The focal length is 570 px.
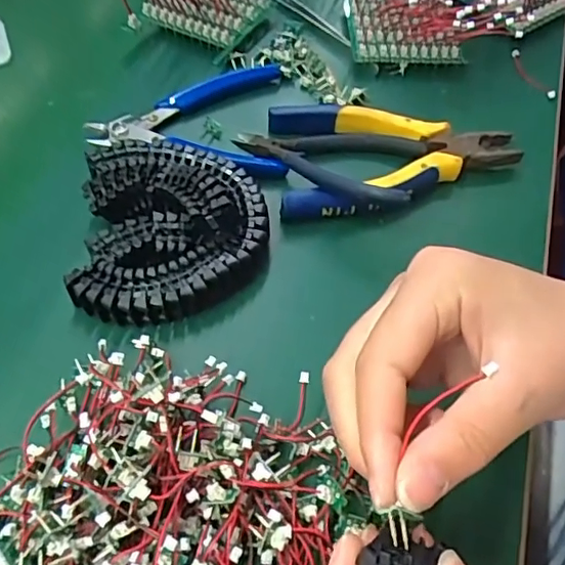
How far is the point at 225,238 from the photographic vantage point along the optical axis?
0.301 metres

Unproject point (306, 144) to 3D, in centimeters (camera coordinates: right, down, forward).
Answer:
(1.5, -8.7, 36.0)

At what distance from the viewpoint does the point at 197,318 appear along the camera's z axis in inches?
11.65

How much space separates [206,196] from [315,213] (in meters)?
0.069

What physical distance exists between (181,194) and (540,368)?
189mm

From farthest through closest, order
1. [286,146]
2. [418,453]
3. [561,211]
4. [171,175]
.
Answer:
[561,211] > [286,146] > [171,175] > [418,453]

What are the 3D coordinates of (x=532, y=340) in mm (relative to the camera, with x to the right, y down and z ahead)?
(82, 19, 188)

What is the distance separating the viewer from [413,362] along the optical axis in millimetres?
186

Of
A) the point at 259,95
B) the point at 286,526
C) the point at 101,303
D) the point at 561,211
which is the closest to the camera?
the point at 286,526

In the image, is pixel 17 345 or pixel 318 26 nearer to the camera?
pixel 318 26

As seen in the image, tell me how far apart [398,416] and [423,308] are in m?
0.036

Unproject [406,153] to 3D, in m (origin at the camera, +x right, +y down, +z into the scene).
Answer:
(0.079, -0.082, 0.363)

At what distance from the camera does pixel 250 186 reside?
319mm

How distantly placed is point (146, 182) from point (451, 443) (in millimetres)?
211

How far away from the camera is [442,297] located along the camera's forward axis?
192 mm

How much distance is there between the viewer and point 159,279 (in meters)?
0.285

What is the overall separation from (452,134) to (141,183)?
0.193 meters

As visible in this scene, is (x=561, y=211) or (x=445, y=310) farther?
(x=561, y=211)

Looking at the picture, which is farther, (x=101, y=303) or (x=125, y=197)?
(x=125, y=197)

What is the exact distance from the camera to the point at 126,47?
421 mm

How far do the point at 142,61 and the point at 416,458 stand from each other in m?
0.362

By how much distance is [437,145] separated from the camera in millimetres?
357

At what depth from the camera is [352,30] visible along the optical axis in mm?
428
